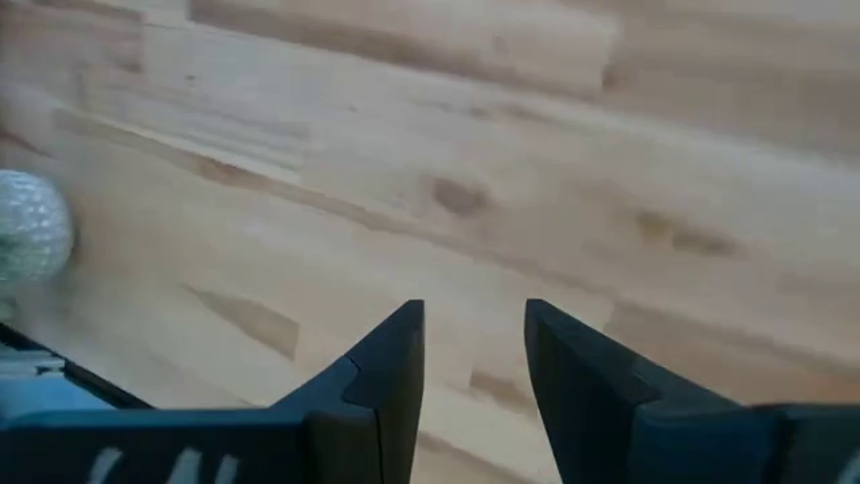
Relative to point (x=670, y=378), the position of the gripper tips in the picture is higher.
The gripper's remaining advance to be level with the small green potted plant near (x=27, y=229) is 8 in.
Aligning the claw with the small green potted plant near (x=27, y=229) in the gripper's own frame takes 13 in to the left and 2 in down.
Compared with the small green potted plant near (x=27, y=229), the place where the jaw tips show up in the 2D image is lower.
